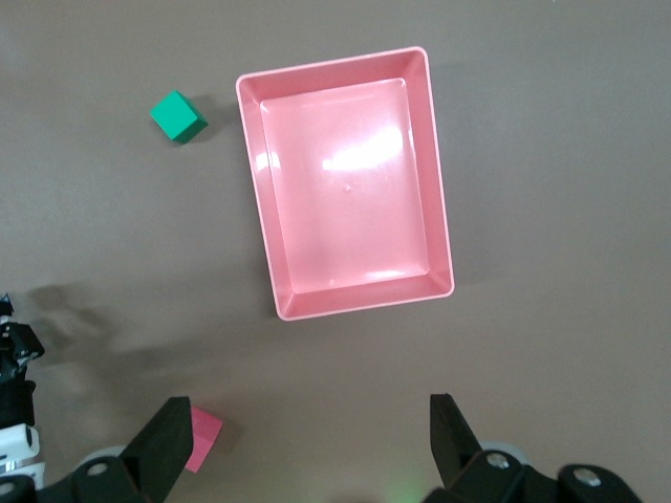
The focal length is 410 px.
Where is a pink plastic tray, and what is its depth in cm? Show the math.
Location: (435, 189)
Edge pixels: (329, 61), (368, 308)
Size in the image = √((368 - 329)² + (308 - 61)²) = 250 px
Physical size ≈ 32.3 cm
Distance from the camera = focal length · physical size / size in the image = 410 · 32.3 / 250 = 53.0 cm
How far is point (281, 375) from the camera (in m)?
0.664
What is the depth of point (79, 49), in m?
0.584
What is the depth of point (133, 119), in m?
0.600
